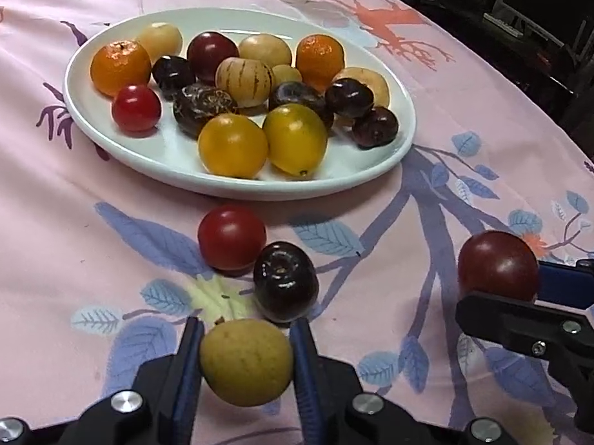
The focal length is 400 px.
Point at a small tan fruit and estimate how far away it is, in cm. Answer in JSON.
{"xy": [246, 364], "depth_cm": 10.2}
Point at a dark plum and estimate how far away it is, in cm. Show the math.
Position in the image: (286, 280)
Endpoints: (253, 292), (316, 273)
Span in pixels = √((316 - 253)² + (292 - 273)²) = 66 px
Real span ≈ 2.8 cm
Distance = focal length · real span / span in pixels = 400 · 2.8 / 66 = 17.0 cm
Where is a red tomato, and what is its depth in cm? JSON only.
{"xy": [231, 237], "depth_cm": 18.2}
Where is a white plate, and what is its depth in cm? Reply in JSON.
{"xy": [149, 140], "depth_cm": 24.1}
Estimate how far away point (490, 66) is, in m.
0.433
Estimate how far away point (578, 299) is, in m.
0.128
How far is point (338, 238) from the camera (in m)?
0.219
